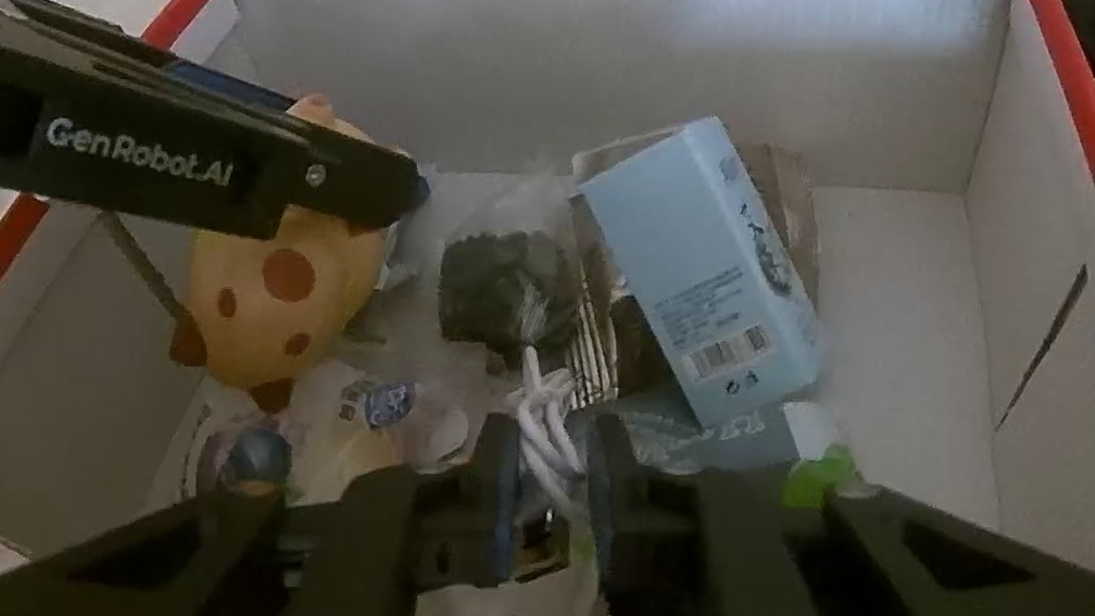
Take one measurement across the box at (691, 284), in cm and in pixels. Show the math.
True size ≈ 3.8 cm
Edges: (643, 310), (780, 239)
Size in pixels = √((780 − 643)² + (310 − 239)²) = 154 px
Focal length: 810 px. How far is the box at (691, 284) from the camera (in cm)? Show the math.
Distance = focal length × true size ÷ size in pixels = 810 × 3.8 ÷ 154 = 20.0 cm
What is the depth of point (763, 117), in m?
0.28
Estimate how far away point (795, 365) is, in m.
0.19
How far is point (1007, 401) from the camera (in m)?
0.21
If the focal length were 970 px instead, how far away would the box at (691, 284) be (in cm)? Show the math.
Distance = focal length × true size ÷ size in pixels = 970 × 3.8 ÷ 154 = 23.9 cm
